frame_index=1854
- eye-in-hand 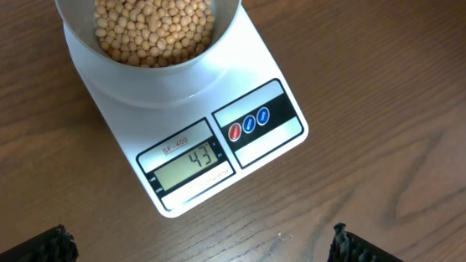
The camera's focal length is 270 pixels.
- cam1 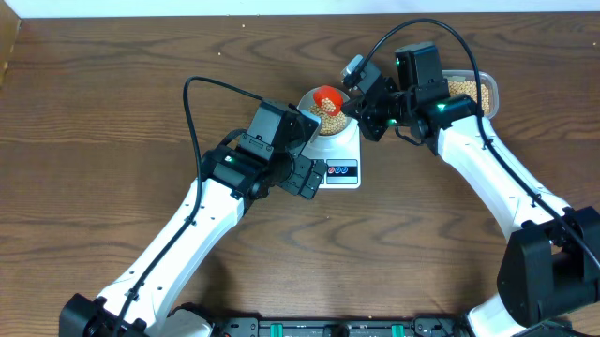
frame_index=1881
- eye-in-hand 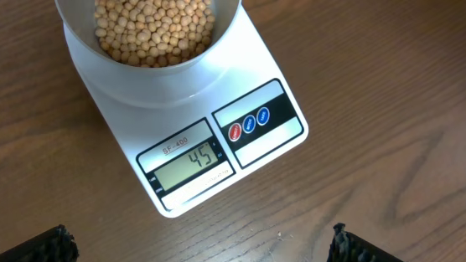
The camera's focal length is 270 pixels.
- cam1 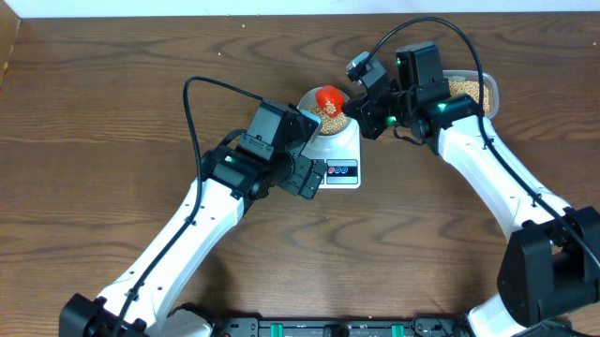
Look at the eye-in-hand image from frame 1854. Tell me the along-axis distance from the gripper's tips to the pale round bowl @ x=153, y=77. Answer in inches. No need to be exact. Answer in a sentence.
I'd say 5 inches.
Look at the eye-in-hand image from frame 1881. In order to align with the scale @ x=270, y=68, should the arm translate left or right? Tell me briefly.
Looks like right.
